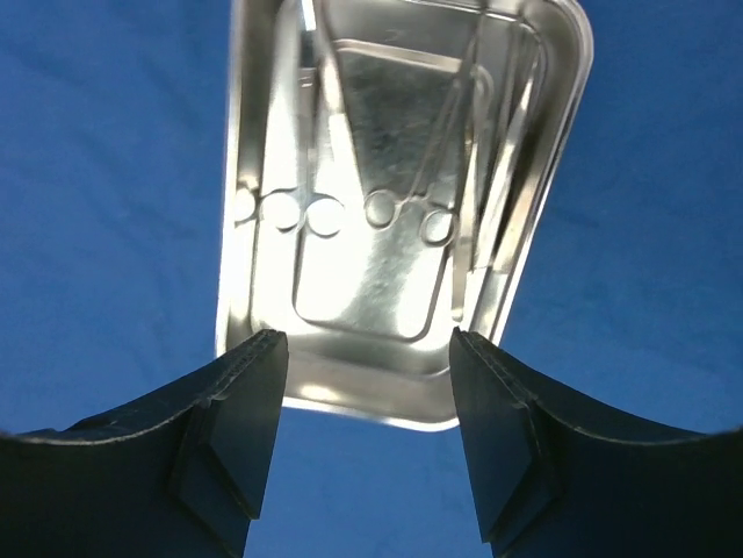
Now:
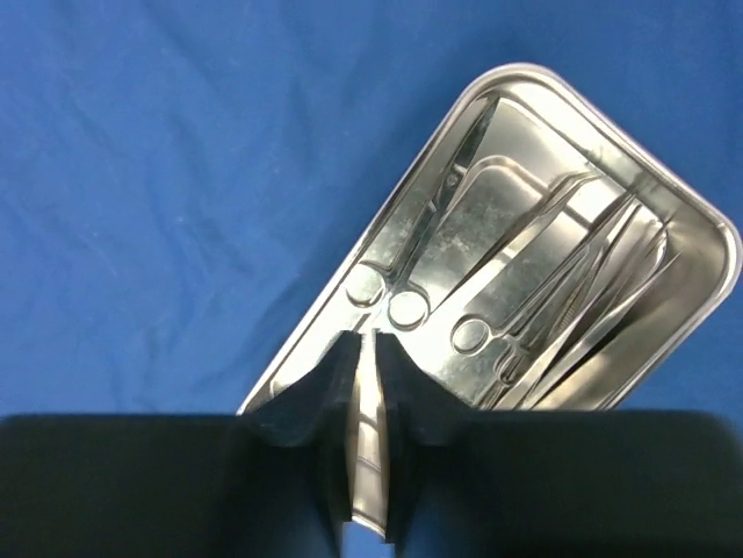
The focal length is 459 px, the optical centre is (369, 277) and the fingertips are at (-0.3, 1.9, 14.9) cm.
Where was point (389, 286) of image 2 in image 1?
[300, 202]
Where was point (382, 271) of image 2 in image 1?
[292, 193]
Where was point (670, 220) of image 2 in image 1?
[523, 12]
